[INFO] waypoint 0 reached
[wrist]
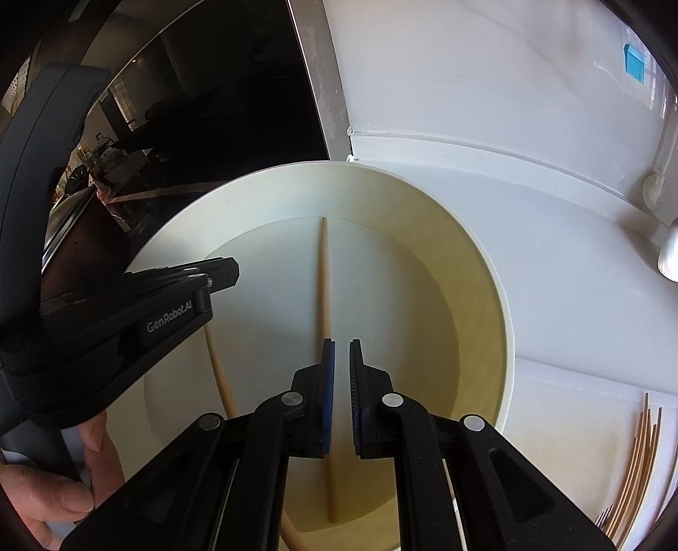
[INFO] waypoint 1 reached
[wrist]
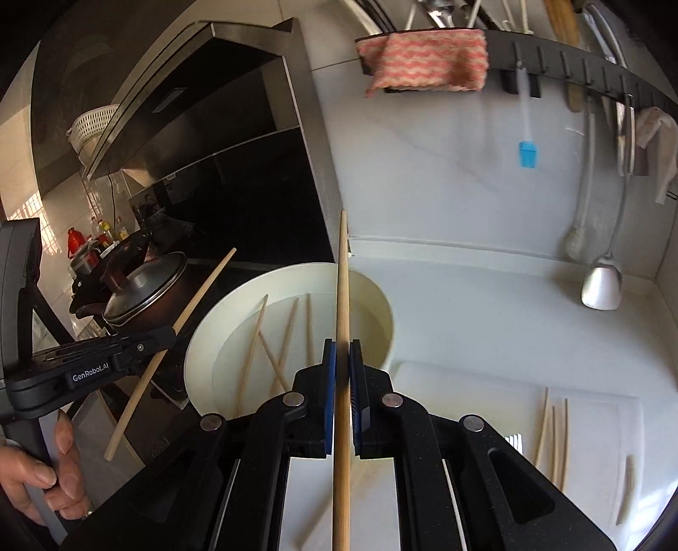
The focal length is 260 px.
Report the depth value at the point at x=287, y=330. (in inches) Estimated at 15.5 inches.
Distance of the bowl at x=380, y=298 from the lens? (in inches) Approximately 13.4 inches.
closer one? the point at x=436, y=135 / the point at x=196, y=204 The point at x=436, y=135.
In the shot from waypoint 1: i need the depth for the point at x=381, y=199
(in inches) Estimated at 18.6 inches.
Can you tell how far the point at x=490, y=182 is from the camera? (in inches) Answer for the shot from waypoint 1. I'd estimate 14.1 inches.
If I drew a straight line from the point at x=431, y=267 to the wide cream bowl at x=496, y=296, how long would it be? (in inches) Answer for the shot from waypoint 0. Looks like 3.0 inches.
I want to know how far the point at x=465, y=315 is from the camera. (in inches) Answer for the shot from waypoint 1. It's about 14.6 inches away.
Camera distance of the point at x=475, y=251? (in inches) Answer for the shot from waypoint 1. 17.3 inches from the camera.
